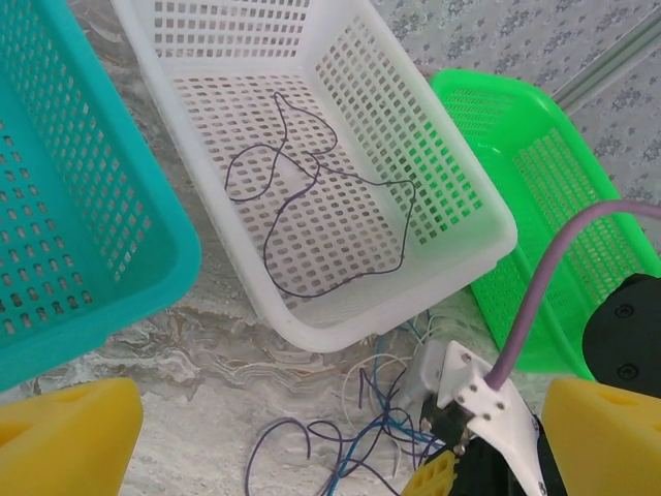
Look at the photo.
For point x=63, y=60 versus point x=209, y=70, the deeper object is point x=209, y=70.
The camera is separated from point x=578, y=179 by 22 inches.
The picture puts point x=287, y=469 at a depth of 12 inches.
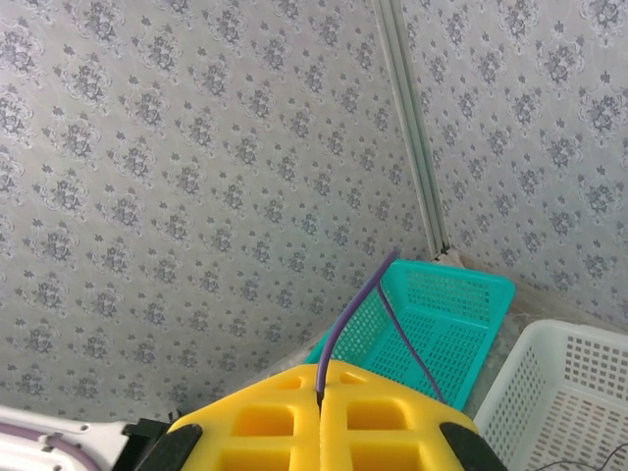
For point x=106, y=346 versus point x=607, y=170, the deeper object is point x=106, y=346.
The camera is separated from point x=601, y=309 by 26 inches.
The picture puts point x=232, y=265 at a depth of 30 inches.
